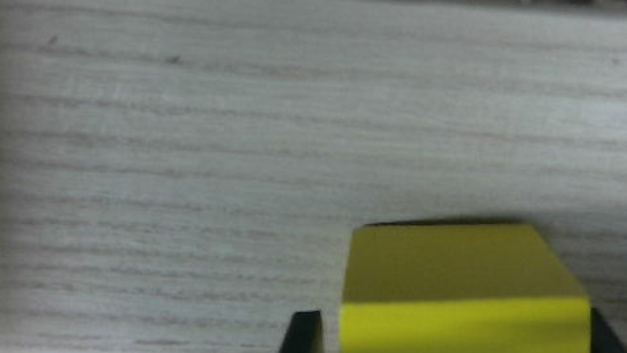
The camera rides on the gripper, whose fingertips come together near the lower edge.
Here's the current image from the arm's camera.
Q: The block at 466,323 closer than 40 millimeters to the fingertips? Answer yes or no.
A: no
